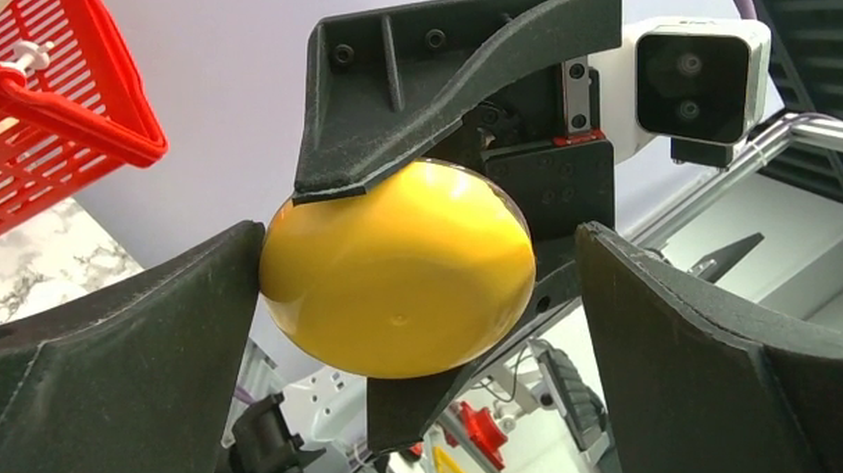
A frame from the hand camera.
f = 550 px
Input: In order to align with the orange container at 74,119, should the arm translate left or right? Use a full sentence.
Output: The lateral correction needed for the orange container at 74,119 is to the left.
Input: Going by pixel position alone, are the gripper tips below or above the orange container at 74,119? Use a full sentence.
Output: The gripper tips appear below the orange container at 74,119 in the frame.
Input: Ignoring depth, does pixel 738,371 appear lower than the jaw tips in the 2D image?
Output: Yes.
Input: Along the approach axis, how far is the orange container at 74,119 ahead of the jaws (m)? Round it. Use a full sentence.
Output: The approach depth from the fingertips to the orange container at 74,119 is about 0.19 m.
